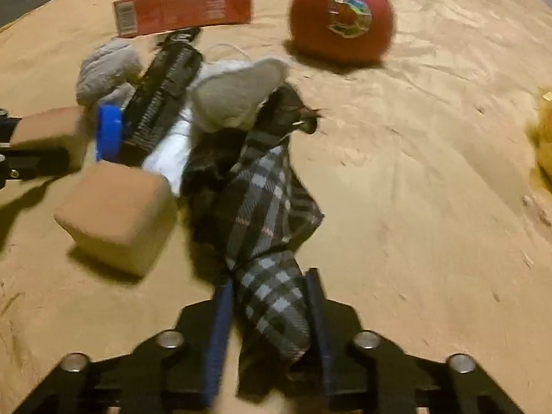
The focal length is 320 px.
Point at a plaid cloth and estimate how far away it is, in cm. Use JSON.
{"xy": [252, 209], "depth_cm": 11.4}
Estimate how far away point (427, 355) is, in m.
0.11
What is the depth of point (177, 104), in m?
0.16
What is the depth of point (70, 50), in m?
0.26
